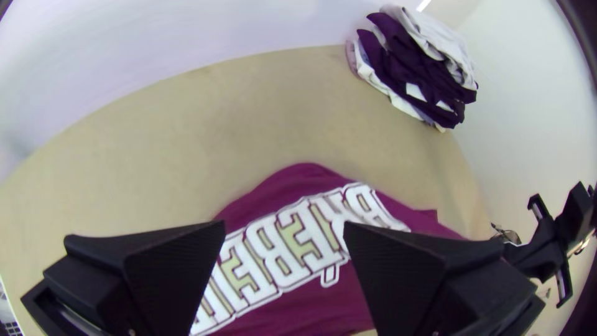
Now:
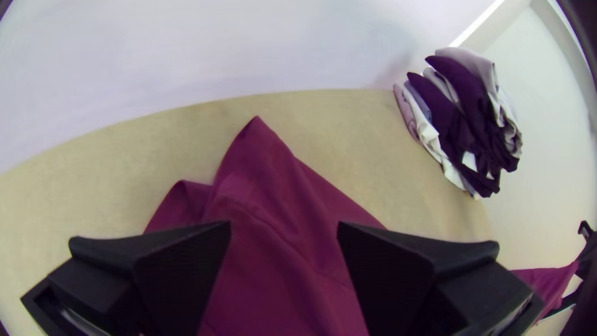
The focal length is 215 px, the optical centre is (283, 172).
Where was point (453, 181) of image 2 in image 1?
[406, 111]
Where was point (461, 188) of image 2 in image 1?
[417, 118]
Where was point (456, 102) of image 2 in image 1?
[384, 43]
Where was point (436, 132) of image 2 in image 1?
[371, 69]
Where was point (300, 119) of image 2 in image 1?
[253, 69]
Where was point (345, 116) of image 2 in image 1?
[288, 64]
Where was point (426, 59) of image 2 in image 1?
[368, 16]
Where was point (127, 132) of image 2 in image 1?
[161, 85]
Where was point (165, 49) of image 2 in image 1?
[176, 43]
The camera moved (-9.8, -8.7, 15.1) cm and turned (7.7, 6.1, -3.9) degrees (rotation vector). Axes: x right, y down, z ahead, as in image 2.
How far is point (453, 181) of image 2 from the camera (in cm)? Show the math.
Match in image 1: (406, 111)
Lens distortion: too large to triangulate
Depth ~ 34.0 cm
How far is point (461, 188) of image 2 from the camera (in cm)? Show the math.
Match in image 1: (417, 118)
Lens distortion: too large to triangulate
Depth ~ 35.4 cm
